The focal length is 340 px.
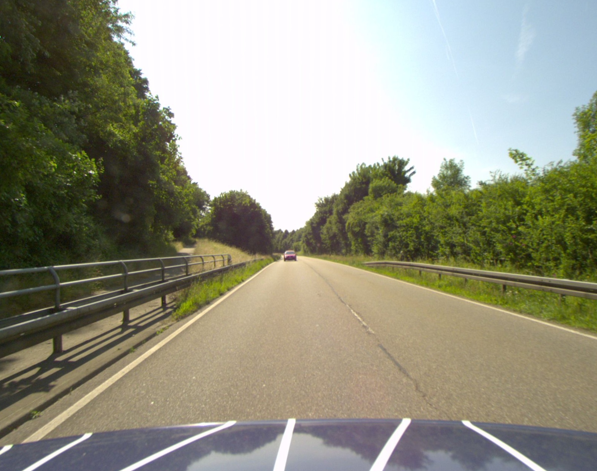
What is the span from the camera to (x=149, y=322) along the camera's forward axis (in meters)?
7.25

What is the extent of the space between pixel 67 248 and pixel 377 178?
3861cm

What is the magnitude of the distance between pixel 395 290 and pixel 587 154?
9.70 meters

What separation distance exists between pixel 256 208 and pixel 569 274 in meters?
48.1

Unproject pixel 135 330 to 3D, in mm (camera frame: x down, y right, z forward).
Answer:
(1876, -3215, 6574)

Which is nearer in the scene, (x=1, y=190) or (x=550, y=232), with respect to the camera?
(x=1, y=190)

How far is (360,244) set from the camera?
36.0 meters

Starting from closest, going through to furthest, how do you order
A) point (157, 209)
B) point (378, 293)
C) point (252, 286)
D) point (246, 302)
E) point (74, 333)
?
point (74, 333) → point (246, 302) → point (378, 293) → point (252, 286) → point (157, 209)

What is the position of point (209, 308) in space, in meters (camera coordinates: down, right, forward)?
(2.05, -2.52, 9.41)

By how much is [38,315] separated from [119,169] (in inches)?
494

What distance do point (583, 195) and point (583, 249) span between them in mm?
1688

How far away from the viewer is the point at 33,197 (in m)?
8.64

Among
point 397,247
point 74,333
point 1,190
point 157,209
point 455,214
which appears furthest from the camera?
point 397,247

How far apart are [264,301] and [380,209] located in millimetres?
20805

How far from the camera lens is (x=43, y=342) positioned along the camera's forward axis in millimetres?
4010

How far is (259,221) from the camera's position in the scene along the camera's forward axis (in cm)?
5483

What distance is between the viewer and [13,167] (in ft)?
21.3

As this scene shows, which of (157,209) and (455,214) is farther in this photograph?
(157,209)

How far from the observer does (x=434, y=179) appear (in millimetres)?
27006

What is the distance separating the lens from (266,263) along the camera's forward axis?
3158 cm

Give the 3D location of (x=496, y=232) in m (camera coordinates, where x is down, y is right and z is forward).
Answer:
(-0.10, 8.15, 14.13)

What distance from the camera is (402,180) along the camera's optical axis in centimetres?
4295
